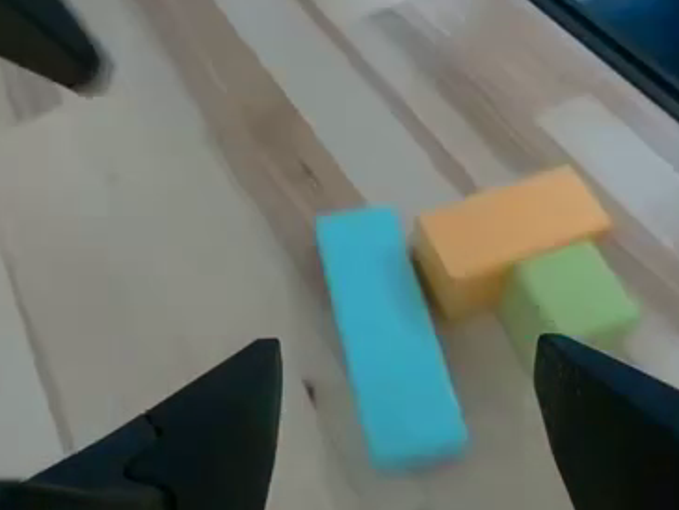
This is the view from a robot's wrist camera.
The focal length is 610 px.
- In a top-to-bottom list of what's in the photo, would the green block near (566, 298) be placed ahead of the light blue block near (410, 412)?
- yes
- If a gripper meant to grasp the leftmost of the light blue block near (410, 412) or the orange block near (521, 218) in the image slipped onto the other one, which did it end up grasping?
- the orange block
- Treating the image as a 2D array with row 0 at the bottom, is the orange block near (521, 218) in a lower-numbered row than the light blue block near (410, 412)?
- no
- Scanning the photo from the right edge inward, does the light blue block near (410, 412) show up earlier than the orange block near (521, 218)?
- no
